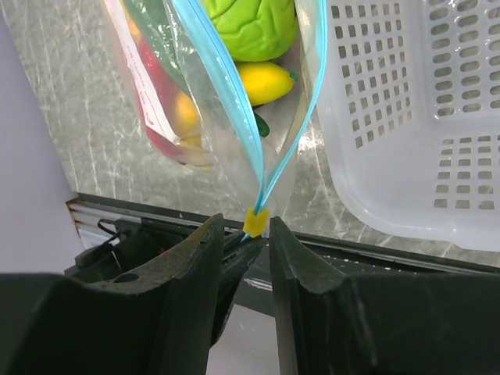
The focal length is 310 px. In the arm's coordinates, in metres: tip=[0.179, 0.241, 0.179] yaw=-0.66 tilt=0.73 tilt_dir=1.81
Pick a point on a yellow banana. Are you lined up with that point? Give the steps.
Yellow banana: pixel (266, 80)
Going straight down, the gripper lands at: (256, 215)
Error right in the image ≈ -0.035 m (as if seen from straight overhead; perspective puts the point's pixel right of the landing spot)
Error up in the image ≈ 0.058 m
Image right, in the arm's axes = (cos(yaw), sin(yaw)) = (cos(-0.66), sin(-0.66)) = (0.790, -0.613)
Image up, in the arm's axes = (-sin(yaw), cos(yaw)) = (0.613, 0.790)
Move = error right * image right + error up * image up = -0.035 * (0.790, -0.613) + 0.058 * (0.613, 0.790) = (0.008, 0.067) m
Target = tip + move = (0.179, 0.241) + (0.008, 0.067) = (0.187, 0.308) m
Length of the move = sqrt(0.008^2 + 0.067^2) = 0.067 m
Lined up (within 0.02 m)? 0.067 >= 0.02, so no
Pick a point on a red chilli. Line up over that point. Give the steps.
Red chilli: pixel (150, 66)
Going straight down, the gripper lands at: (256, 215)
Error right in the image ≈ -0.089 m
Error up in the image ≈ 0.068 m
Image right, in the arm's axes = (cos(yaw), sin(yaw)) = (cos(-0.66), sin(-0.66)) = (0.790, -0.613)
Image up, in the arm's axes = (-sin(yaw), cos(yaw)) = (0.613, 0.790)
Move = error right * image right + error up * image up = -0.089 * (0.790, -0.613) + 0.068 * (0.613, 0.790) = (-0.029, 0.108) m
Target = tip + move = (0.179, 0.241) + (-0.029, 0.108) = (0.150, 0.349) m
Length of the move = sqrt((-0.029)^2 + 0.108^2) = 0.112 m
Lined up to begin with (within 0.02 m)? 0.112 >= 0.02, so no
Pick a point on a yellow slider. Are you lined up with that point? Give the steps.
Yellow slider: pixel (256, 221)
Going straight down, the gripper lands at: (256, 215)
Error right in the image ≈ 0.000 m
Error up in the image ≈ -0.003 m
Image right, in the arm's axes = (cos(yaw), sin(yaw)) = (cos(-0.66), sin(-0.66)) = (0.790, -0.613)
Image up, in the arm's axes = (-sin(yaw), cos(yaw)) = (0.613, 0.790)
Move = error right * image right + error up * image up = 0.000 * (0.790, -0.613) + (-0.003) * (0.613, 0.790) = (-0.002, -0.002) m
Target = tip + move = (0.179, 0.241) + (-0.002, -0.002) = (0.177, 0.239) m
Length of the move = sqrt((-0.002)^2 + (-0.002)^2) = 0.003 m
Lined up (within 0.02 m)? 0.003 < 0.02, so yes
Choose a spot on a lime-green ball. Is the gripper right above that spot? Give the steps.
Lime-green ball: pixel (250, 27)
Going straight down, the gripper lands at: (256, 215)
Error right in the image ≈ -0.035 m
Error up in the image ≈ 0.087 m
Image right, in the arm's axes = (cos(yaw), sin(yaw)) = (cos(-0.66), sin(-0.66)) = (0.790, -0.613)
Image up, in the arm's axes = (-sin(yaw), cos(yaw)) = (0.613, 0.790)
Move = error right * image right + error up * image up = -0.035 * (0.790, -0.613) + 0.087 * (0.613, 0.790) = (0.026, 0.090) m
Target = tip + move = (0.179, 0.241) + (0.026, 0.090) = (0.205, 0.331) m
Length of the move = sqrt(0.026^2 + 0.090^2) = 0.094 m
Lined up (within 0.02 m)? 0.094 >= 0.02, so no
